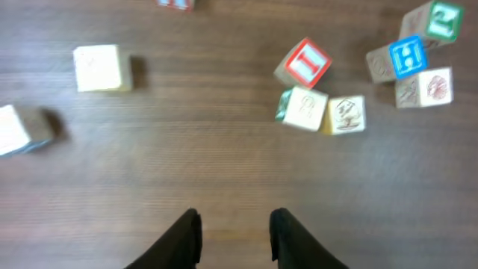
Prompt: How distant is the green cube @ (441, 18) from the gripper fingertips?
Response: Around 9.4 inches

Prompt: Say how far the tool tip is from the red-faced cube @ (305, 61).
Response: Around 5.7 inches

